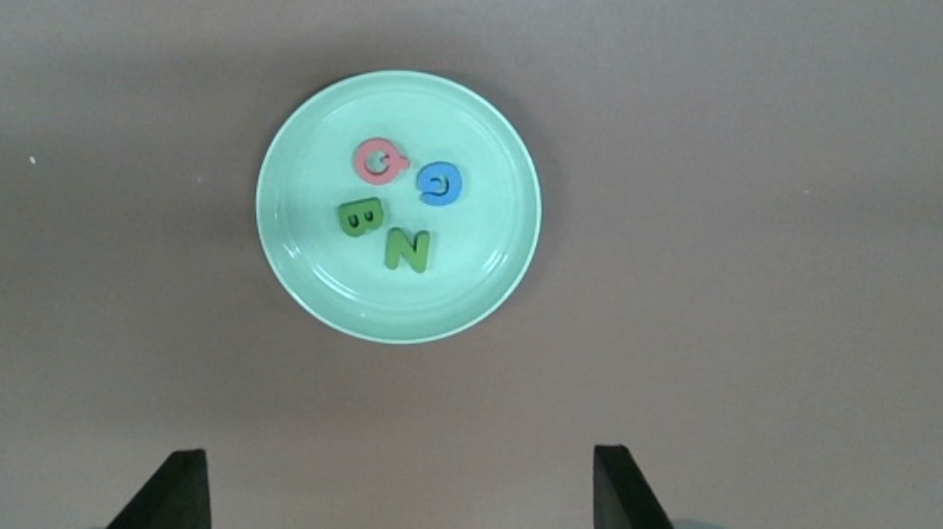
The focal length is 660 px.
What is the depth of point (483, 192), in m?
0.471
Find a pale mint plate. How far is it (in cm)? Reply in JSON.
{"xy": [404, 268], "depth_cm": 48.9}
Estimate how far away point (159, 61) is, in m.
0.448
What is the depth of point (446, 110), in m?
0.453
